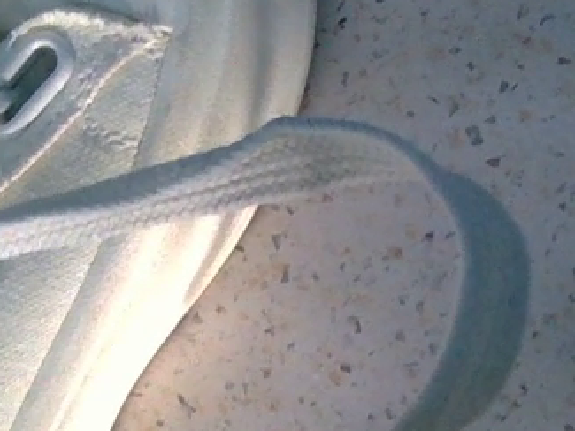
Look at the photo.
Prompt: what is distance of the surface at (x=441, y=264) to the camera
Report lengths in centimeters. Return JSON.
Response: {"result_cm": 16}

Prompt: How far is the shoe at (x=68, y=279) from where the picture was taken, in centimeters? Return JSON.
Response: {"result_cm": 15}

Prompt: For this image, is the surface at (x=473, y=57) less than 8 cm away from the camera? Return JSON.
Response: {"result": false}

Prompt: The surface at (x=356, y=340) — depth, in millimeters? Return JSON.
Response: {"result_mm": 163}

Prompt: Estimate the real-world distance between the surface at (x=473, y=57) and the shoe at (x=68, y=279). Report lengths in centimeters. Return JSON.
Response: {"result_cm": 10}

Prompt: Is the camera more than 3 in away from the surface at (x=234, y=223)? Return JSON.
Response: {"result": true}

